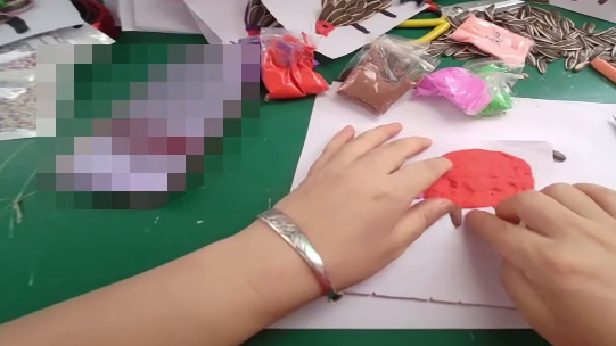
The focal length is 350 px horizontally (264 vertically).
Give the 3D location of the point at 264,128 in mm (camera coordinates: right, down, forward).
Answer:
(-33, -47, 303)

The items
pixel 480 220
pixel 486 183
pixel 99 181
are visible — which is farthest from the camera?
pixel 99 181

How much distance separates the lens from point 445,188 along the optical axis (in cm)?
25.4

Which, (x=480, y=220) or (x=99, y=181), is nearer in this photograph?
(x=480, y=220)

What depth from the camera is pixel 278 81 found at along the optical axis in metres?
0.290

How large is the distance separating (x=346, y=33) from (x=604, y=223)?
28.8 centimetres

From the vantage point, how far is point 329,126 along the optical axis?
0.290 m

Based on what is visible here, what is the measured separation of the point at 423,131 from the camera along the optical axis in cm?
27.4

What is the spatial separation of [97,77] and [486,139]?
0.332 meters

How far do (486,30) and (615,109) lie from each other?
0.163 metres

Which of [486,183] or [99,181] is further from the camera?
[99,181]

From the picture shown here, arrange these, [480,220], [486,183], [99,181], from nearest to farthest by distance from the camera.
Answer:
[480,220]
[486,183]
[99,181]

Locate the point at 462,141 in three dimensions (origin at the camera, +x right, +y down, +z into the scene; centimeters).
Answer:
(12.0, -2.9, 26.4)

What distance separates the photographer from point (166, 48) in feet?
1.163

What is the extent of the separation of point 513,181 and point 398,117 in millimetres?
113

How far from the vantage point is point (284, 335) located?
0.248m

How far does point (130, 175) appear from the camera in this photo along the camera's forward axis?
302 millimetres

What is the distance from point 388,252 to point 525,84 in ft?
0.770

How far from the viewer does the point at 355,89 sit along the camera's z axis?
0.915 feet

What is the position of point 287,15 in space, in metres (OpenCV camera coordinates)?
(-0.024, -0.185, 0.306)

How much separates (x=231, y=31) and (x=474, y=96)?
22.9 cm

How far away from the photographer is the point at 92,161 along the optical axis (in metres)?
0.296
